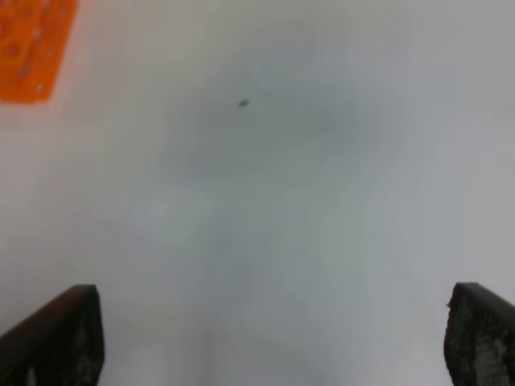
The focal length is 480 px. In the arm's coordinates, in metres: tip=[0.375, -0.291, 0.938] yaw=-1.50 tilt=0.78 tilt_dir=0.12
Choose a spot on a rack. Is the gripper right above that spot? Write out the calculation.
Rack: pixel (28, 47)
Spot straight below the gripper: (280, 365)
Gap right in the image ~ -0.180 m
Gap up in the image ~ 0.223 m
Image right, in the arm's axes = (cos(yaw), sin(yaw)) = (cos(-1.50), sin(-1.50)) = (0.071, -0.997)
Image up, in the arm's axes = (-sin(yaw), cos(yaw)) = (0.997, 0.071)
Move = gap right * image right + gap up * image up = -0.180 * (0.071, -0.997) + 0.223 * (0.997, 0.071) = (0.210, 0.195) m
New position = tip + move = (0.375, -0.291) + (0.210, 0.195) = (0.585, -0.096) m
Distance to move = sqrt(0.210**2 + 0.195**2) = 0.287 m
Lined up (within 0.02 m)? 0.287 >= 0.02, so no
